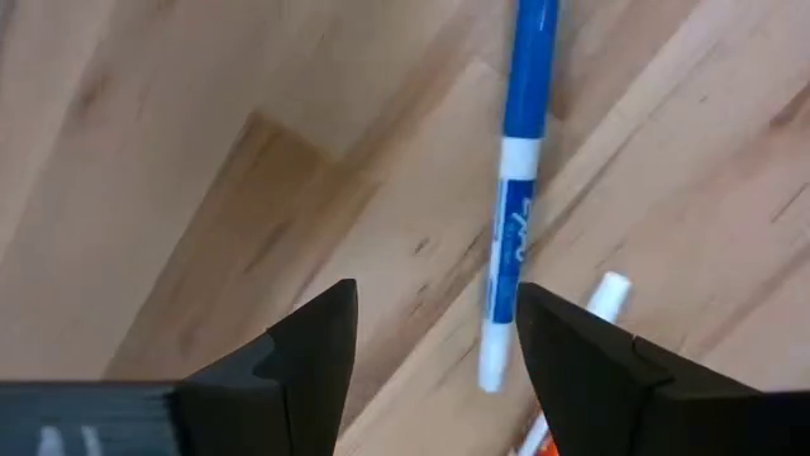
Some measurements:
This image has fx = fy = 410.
<question>Along the gripper's forward direction, how far do the fingertips have left to the blue marker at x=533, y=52, in cm? Roughly is fine.</question>
<answer>3</answer>
<question>Tell me the horizontal and vertical moves to align the end effector with the blue marker. Answer in cm. Roughly is fine.</question>
<answer>2 right and 6 up</answer>
